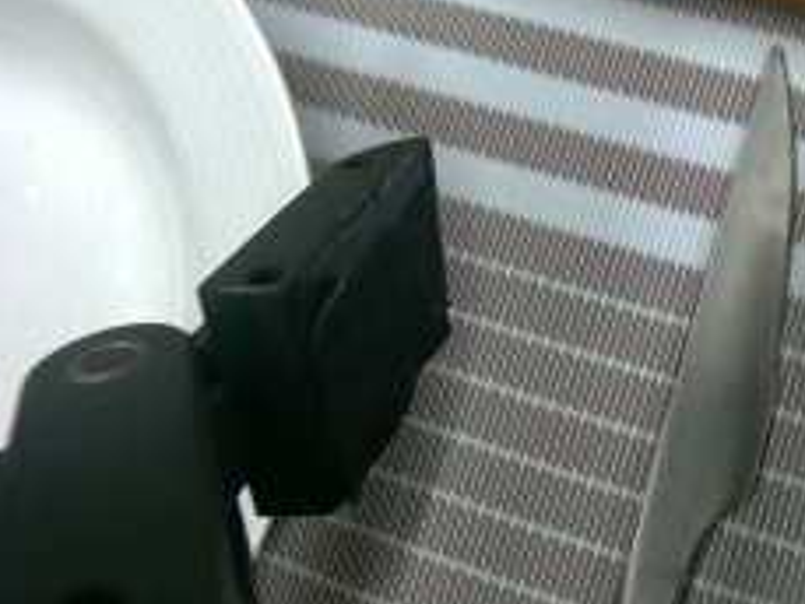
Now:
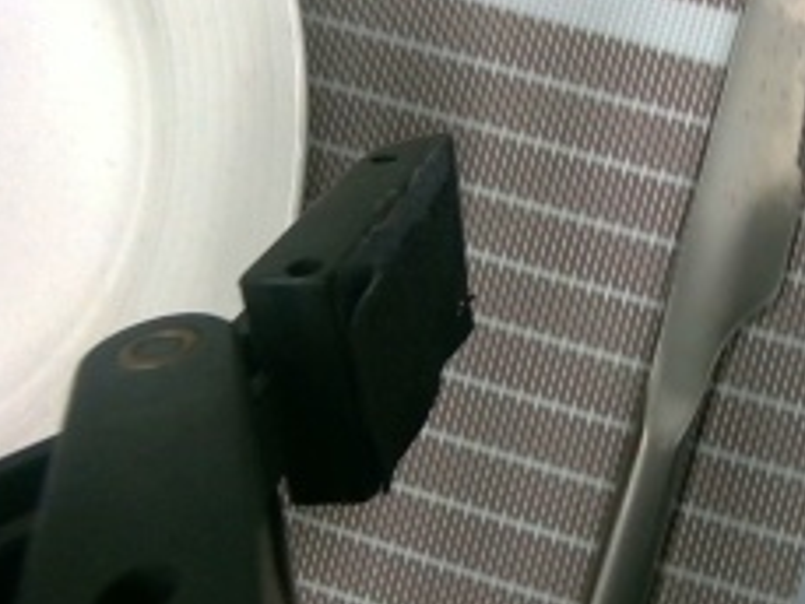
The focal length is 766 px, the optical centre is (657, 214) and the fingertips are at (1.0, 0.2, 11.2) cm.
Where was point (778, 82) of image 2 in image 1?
[753, 287]
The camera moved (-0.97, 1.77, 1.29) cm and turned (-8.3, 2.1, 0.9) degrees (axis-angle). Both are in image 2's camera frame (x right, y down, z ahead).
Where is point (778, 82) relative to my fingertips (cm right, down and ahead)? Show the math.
Match in image 1: (753, 287)
Lens distortion: small
With the camera's turn undone = (753, 287) rotated by (8.3, -2.1, -0.9) degrees = (725, 174)
Parallax in y = 174 - 82 = 92 px
Pixels from centre = 174 - 214 = -40 px
Depth = (focal length * move down - pixels from centre * move ahead) / parallax = (766 * 1.77 - (-40) * 1.29) / 92 = (1355.82 - (-51.6)) / 92 = 1407.42 / 92 = 15.3 cm
Right of the camera = (x - centre x) * depth / focal length = (778 - 657) * 15.3 / 766 = 2.4 cm
Down from the camera = (y - centre y) * depth / focal length = (82 - 214) * 15.3 / 766 = -2.6 cm
Offset = (right, down, depth) - fingertips = (2.4, -2.6, 15.3) - (1.0, 0.2, 11.2) = (1.4, -2.8, 4.1) cm
Would closing now pinch that exact spot? no
